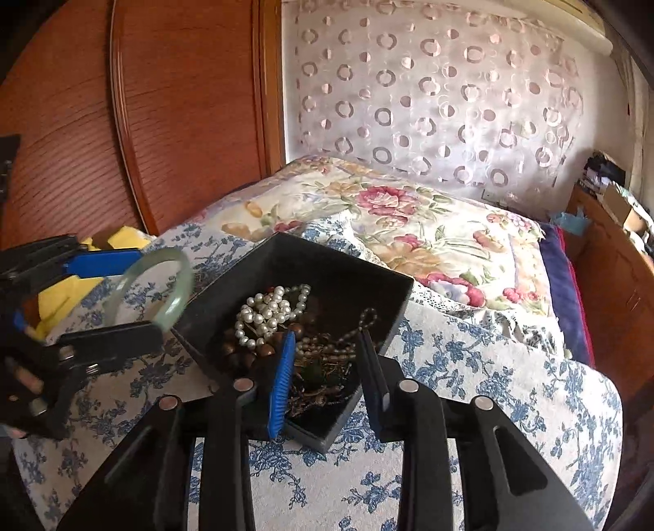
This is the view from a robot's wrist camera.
depth from camera for point column 388, row 117
Options: 1.576m | 0.440m | 0.674m | 1.030m
1.576m
Please estimate how far point column 408, row 122 lies from point column 347, row 195.
Options: 1.054m | 1.974m | 3.696m
1.054m
Give me the depth of point column 162, row 323.
Options: 0.060m | 0.098m | 0.037m
0.098m
